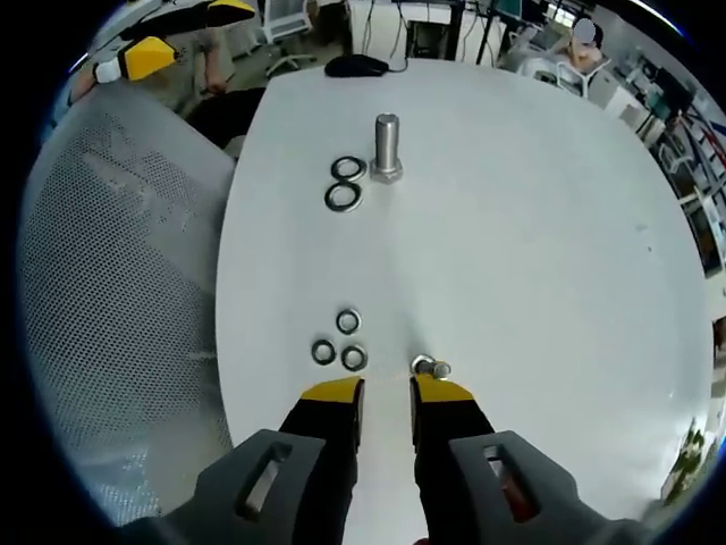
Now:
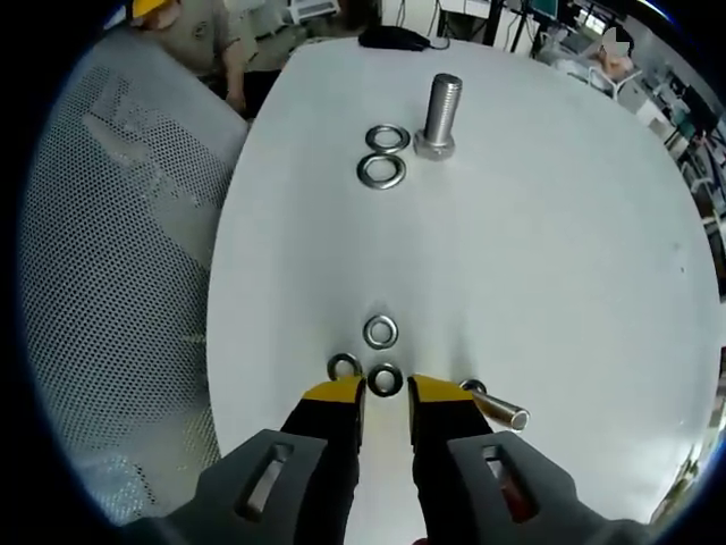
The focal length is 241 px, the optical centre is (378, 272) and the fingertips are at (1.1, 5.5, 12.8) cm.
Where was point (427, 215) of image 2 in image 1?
[381, 230]
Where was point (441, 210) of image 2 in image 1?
[393, 225]
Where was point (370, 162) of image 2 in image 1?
[334, 191]
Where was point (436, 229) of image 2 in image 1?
[389, 241]
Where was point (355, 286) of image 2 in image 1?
[330, 295]
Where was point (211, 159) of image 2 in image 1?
[203, 192]
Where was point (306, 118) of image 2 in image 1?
[282, 154]
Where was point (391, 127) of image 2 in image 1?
[351, 157]
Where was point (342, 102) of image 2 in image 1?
[310, 136]
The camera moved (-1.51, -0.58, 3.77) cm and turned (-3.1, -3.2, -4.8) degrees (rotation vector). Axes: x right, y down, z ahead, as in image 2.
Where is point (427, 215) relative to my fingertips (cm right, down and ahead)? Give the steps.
Match in image 1: (381, 230)
Lens distortion: small
Corrected for the turn = (381, 230) rotated by (3.1, 3.2, 4.8) degrees = (399, 217)
Disparity in x = 399 - 427 = -28 px
Pixels from centre = 399 - 378 = 21 px
Depth = (focal length · move right - pixels from centre · move ahead) / disparity = (241 · (-1.51) - 21 · 3.77) / (-28) = (-363.91 - 79.17) / (-28) = -443.08 / (-28) = 15.8 cm
Right of the camera ≈ 3.3 cm
Down from the camera ≈ -3.9 cm
From the fingertips = (right, down, depth) - fingertips = (3.3, -3.9, 15.8) - (1.1, 5.5, 12.8) = (2.2, -9.4, 3.0) cm
Would closing now pinch that exact spot? no
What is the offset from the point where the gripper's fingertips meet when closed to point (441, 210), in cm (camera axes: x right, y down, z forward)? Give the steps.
Match in image 1: (393, 225)
Lens distortion: too large to triangulate
Estimated depth ≈ 15.4 cm
Right of the camera ≈ 4.3 cm
Down from the camera ≈ -4.2 cm
From the fingertips = (right, down, depth) - fingertips = (4.3, -4.2, 15.4) - (1.1, 5.5, 12.8) = (3.2, -9.7, 2.6) cm
Would closing now pinch that exact spot? no
